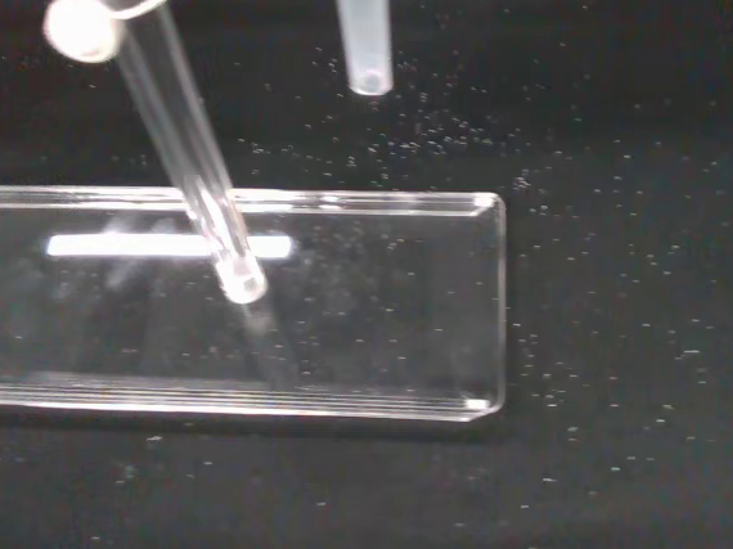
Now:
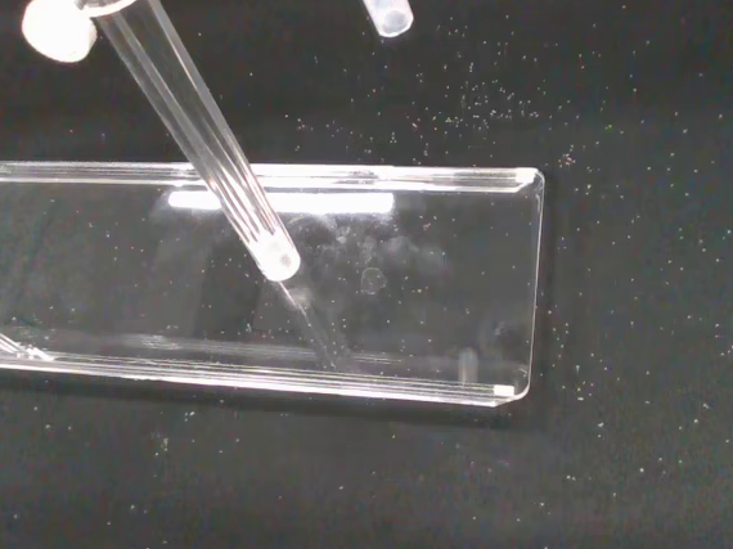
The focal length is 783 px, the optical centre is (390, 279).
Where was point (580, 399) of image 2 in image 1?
[551, 405]
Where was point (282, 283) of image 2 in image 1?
[247, 305]
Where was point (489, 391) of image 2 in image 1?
[462, 405]
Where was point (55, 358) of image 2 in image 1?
[1, 389]
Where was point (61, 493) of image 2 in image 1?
[13, 529]
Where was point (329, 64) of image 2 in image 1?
[281, 93]
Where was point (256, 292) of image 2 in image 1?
[219, 315]
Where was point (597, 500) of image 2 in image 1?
[576, 503]
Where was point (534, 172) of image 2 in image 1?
[492, 197]
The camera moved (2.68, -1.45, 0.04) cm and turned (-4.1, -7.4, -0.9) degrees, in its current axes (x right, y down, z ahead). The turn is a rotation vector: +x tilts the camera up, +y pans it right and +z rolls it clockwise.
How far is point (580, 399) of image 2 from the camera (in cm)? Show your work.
In image 1: (551, 405)
Lens distortion: small
Corrected for the turn = (551, 405) rotated by (4.1, 7.4, 0.9) degrees = (656, 355)
Shift in x = 656 − 580 = 76 px
Pixels from centre = 656 − 390 = 266 px
Depth = (focal length × move right − pixels from centre × move ahead) ÷ shift = (783 × 2.68 − 266 × 0.04) ÷ 76 = (2098.44 − 10.64) ÷ 76 = 2087.8 ÷ 76 = 27.5 cm
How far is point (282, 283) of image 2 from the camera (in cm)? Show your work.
In image 1: (247, 305)
Lens distortion: small
Corrected for the turn = (247, 305) rotated by (4.1, 7.4, 0.9) degrees = (350, 247)
Shift in x = 350 − 282 = 68 px
Pixels from centre = 350 − 390 = -40 px
Depth = (focal length × move right − pixels from centre × move ahead) ÷ shift = (783 × 2.68 − (-40) × 0.04) ÷ 68 = (2098.44 − (-1.6)) ÷ 68 = 2100.04 ÷ 68 = 30.9 cm
